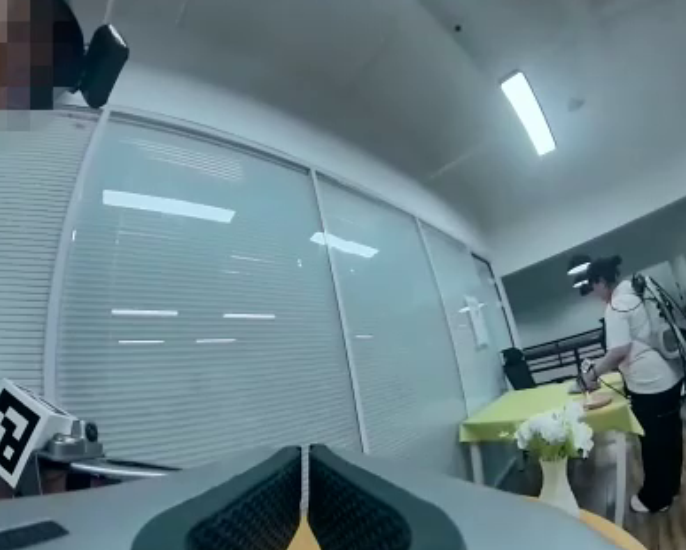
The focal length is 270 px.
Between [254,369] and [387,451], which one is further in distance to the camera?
[387,451]

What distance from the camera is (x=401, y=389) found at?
1349mm

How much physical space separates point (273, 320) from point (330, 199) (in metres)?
0.884

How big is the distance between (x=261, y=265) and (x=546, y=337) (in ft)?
16.544

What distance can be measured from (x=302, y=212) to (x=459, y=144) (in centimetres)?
293.7

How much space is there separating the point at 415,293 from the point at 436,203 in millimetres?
1525

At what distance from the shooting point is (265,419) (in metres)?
0.813

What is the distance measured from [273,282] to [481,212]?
12.862ft

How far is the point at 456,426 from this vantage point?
1599 millimetres

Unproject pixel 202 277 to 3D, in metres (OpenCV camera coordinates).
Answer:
(-0.498, 0.000, 0.881)

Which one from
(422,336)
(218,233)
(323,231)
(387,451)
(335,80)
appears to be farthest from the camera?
(335,80)

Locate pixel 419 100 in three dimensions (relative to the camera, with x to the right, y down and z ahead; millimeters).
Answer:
(819, -1821, 2611)

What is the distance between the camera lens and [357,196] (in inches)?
72.04

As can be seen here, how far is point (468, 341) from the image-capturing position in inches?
85.83

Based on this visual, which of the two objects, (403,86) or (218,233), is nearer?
(218,233)

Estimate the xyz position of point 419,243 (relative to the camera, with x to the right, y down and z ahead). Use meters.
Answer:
(0.618, -0.256, 2.190)

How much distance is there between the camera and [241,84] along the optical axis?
1553mm

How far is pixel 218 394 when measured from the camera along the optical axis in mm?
746

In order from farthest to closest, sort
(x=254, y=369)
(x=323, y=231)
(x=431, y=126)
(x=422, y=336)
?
(x=431, y=126) → (x=422, y=336) → (x=323, y=231) → (x=254, y=369)

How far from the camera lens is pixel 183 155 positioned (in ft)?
3.405

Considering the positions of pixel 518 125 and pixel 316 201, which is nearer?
pixel 316 201

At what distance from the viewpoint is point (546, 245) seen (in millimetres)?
3305

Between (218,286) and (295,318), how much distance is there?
0.337m
